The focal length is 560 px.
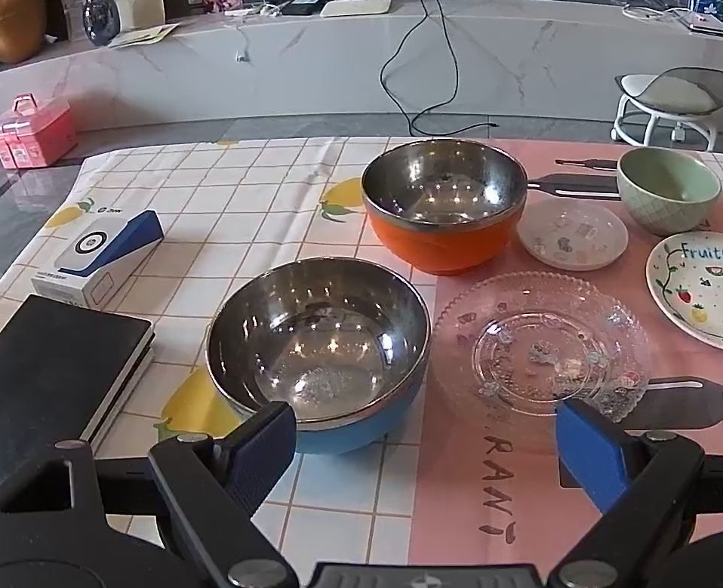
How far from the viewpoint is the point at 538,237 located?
0.455m

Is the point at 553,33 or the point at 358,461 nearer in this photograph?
the point at 358,461

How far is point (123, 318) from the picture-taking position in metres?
0.398

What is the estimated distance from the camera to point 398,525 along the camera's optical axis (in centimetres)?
28.8

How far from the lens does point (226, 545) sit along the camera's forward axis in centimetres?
6.9

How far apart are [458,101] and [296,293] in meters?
1.325

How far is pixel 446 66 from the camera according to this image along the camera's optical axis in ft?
4.776

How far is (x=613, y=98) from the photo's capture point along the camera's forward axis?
1410 millimetres

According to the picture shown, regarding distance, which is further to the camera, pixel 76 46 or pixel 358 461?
pixel 76 46

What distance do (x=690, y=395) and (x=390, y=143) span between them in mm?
414

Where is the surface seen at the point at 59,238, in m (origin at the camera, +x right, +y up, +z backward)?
(-0.322, 0.056, -0.534)

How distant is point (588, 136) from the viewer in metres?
1.402

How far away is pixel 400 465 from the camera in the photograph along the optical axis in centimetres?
31.7

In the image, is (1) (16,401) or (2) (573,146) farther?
(2) (573,146)

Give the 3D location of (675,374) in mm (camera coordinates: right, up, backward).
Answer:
(210, -56, -335)

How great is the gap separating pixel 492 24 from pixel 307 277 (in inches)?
50.28

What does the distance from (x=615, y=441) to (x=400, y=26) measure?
1505 mm

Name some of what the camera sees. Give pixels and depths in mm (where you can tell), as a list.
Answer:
- black notebook (30,387): 351 mm
- small clear saucer (571,232)
- clear glass plate (539,353)
- white-and-blue box (99,253): 455 mm
- green bowl (669,189)
